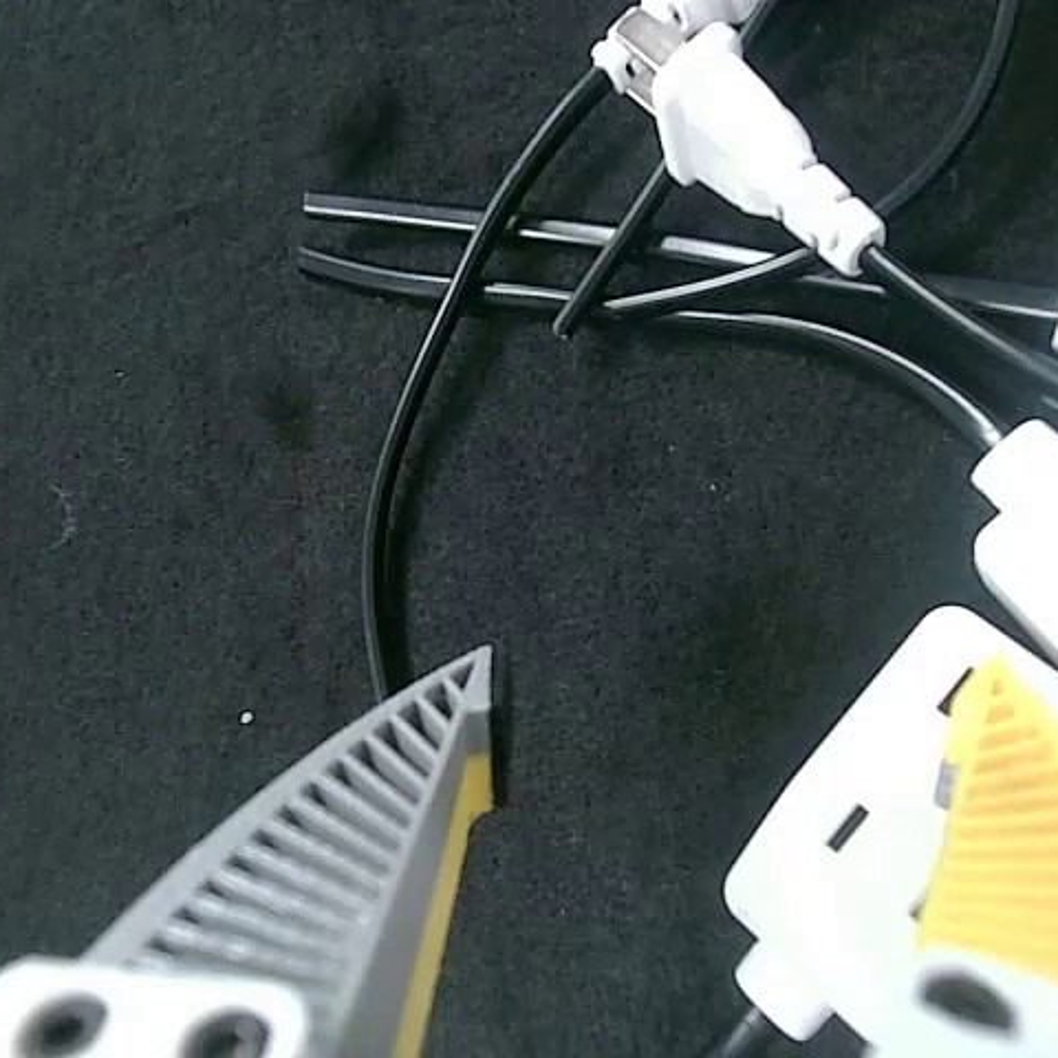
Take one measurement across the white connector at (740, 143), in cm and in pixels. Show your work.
True size ≈ 2.0 cm
Endpoints: (688, 184), (785, 109)
Size in pixels = √((785 − 688)² + (184 − 109)²) = 123 px
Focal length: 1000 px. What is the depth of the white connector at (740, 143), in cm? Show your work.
Distance = focal length × true size / size in pixels = 1000 × 2.0 / 123 = 16.3 cm
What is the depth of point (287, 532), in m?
0.19
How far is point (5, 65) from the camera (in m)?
0.24
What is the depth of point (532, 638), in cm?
17.0
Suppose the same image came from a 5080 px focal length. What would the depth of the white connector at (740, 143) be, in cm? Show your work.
Distance = focal length × true size / size in pixels = 5080 × 2.0 / 123 = 82.6 cm
